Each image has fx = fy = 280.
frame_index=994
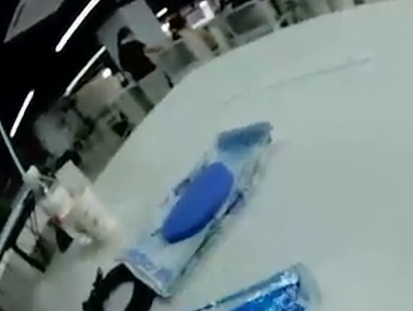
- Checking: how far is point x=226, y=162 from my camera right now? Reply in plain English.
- It's about 0.337 m away.
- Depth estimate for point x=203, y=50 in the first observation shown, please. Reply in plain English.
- The depth is 2.760 m.
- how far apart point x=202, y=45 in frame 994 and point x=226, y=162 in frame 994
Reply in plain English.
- About 2.669 m apart.
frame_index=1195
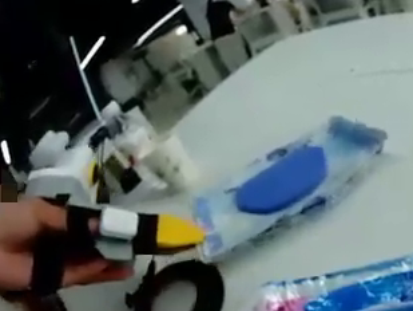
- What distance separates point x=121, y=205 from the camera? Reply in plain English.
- The depth is 0.583 m.
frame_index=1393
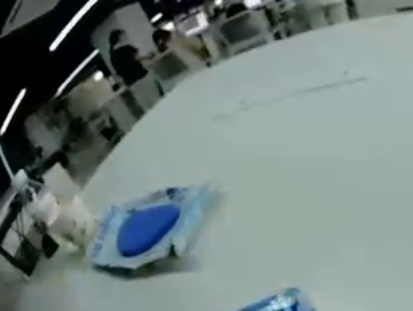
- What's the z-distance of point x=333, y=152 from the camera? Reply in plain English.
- 0.274 m or so.
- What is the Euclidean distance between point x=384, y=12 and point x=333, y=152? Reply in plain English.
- My estimate is 2.973 m.
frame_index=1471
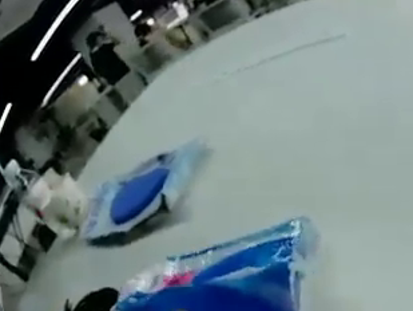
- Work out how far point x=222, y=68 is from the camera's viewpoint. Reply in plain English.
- Around 0.595 m.
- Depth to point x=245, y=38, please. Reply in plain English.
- Its depth is about 0.755 m.
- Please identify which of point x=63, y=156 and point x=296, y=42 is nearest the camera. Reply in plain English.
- That would be point x=296, y=42.
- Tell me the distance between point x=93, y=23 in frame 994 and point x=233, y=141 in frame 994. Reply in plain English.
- roughly 4.983 m
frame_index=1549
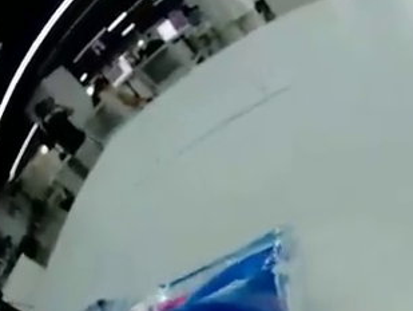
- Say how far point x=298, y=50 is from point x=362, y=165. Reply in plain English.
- It's about 0.324 m.
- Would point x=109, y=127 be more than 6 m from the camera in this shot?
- no
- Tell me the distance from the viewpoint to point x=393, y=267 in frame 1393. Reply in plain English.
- Somewhere near 0.141 m.
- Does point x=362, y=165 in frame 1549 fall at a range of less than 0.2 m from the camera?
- yes
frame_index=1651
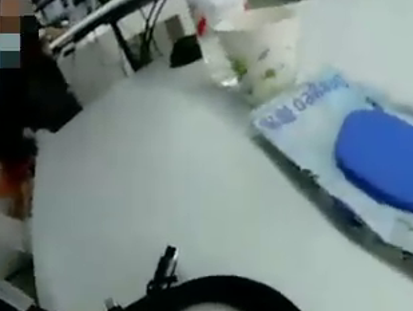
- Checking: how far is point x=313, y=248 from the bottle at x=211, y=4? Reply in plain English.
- Roughly 0.233 m.
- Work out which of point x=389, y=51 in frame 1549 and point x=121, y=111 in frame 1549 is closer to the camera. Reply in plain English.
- Point x=389, y=51 in frame 1549, it seems.
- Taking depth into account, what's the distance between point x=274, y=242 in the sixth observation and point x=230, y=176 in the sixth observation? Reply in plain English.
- Around 0.067 m, point to point.
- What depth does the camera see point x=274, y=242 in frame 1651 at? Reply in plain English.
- The depth is 0.153 m.
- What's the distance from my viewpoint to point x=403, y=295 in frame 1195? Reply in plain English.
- That's 0.125 m.
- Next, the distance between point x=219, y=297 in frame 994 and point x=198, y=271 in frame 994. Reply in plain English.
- 0.042 m or so.
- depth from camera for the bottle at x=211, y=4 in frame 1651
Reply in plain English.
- 0.249 m.
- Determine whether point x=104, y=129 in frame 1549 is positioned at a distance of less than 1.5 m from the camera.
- no
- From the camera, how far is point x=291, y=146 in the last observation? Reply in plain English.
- Estimated at 0.194 m.
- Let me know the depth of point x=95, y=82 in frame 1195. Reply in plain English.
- About 4.881 m.
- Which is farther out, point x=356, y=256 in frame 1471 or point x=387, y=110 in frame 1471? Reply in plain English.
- point x=387, y=110 in frame 1471
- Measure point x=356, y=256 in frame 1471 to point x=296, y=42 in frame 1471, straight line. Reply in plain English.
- 0.444 m or so.
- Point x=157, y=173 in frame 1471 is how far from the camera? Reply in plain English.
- Roughly 0.344 m from the viewpoint.
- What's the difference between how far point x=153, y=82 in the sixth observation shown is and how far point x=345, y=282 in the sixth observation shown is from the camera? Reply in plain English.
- Approximately 0.305 m.
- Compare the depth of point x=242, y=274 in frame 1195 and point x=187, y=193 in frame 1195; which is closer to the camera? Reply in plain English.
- Point x=242, y=274 in frame 1195 is nearer.
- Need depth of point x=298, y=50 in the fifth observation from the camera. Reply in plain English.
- It's roughly 0.434 m from the lens.
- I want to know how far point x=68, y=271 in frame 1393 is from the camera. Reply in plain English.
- Looks like 0.423 m.
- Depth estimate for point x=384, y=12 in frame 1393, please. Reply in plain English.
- 2.275 m or so.
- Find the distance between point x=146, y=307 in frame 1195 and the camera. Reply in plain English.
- Around 0.271 m.
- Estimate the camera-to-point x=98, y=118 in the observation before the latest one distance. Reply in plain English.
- 2.662 m, roughly.
